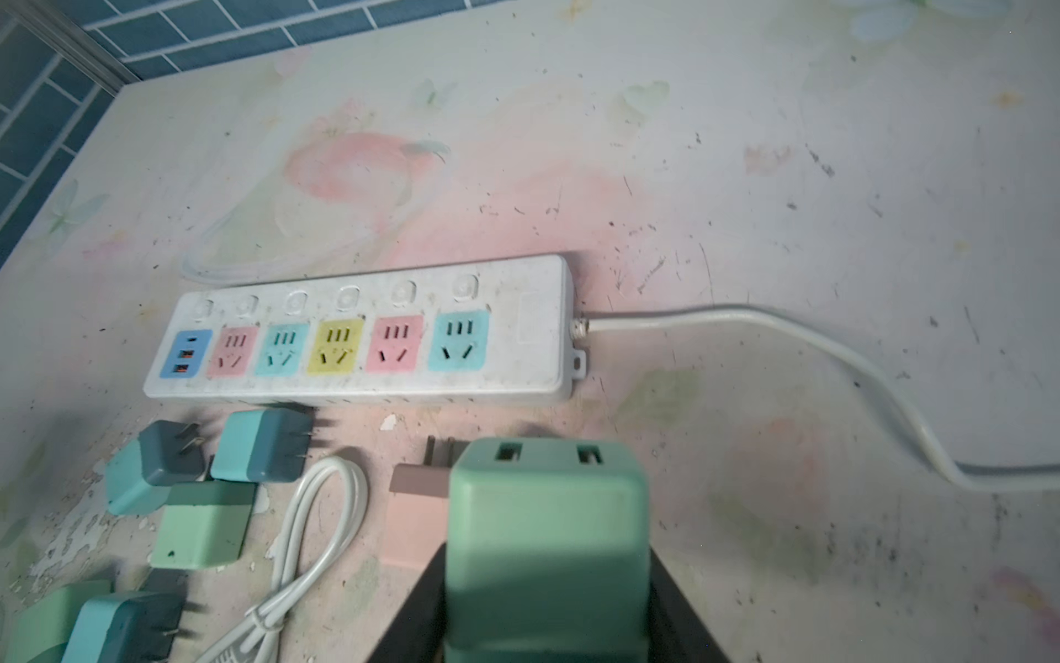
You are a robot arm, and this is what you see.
> Farther one, the green plug or the white power strip?
the white power strip
> Estimate the true distance between the white power strip @ column 355, row 338 and the green plug @ column 545, row 533.
203 mm
> Would you mind estimating how wide the white power strip is?
84 mm
